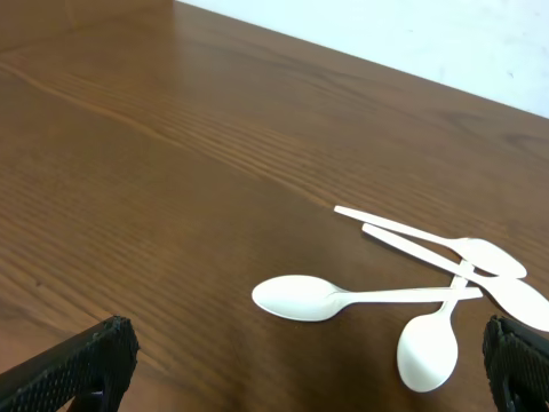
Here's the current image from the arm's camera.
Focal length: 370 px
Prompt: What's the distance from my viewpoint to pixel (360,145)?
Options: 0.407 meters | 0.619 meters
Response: 0.407 meters

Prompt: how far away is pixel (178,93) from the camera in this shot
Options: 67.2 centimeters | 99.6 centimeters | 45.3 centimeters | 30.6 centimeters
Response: 45.3 centimeters

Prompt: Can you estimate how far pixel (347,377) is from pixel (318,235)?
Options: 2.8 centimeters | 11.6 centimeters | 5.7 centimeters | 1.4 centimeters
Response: 11.6 centimeters

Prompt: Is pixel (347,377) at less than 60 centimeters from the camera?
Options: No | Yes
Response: Yes

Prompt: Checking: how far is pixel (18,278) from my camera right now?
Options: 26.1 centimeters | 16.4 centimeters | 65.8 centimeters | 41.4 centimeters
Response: 26.1 centimeters

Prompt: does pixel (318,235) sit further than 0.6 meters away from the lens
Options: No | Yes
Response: No

